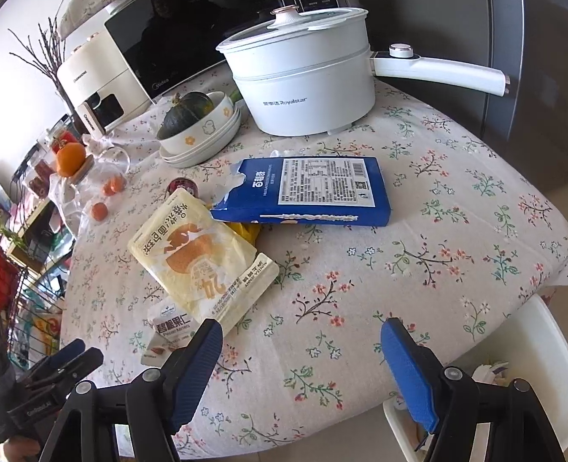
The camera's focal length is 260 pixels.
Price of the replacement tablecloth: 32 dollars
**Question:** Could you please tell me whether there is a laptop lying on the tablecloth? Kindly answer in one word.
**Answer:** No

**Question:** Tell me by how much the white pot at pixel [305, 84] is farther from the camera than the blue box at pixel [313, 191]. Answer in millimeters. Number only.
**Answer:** 49

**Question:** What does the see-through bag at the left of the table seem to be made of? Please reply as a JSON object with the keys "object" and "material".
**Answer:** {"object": "see-through bag", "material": "plastic"}

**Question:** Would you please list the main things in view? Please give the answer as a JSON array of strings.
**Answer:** ["white pot with a lid and long handle", "blue box", "cream-coloured packet", "dark green squash", "bowl", "orange fruit", "clear plastic bag", "floral tablecloth", "black gripper fingers", "white bin"]

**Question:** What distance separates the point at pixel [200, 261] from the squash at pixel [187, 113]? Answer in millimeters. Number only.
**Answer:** 286

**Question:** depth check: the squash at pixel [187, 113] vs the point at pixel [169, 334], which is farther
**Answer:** squash

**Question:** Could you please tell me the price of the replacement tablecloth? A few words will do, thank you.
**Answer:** 32 dollars

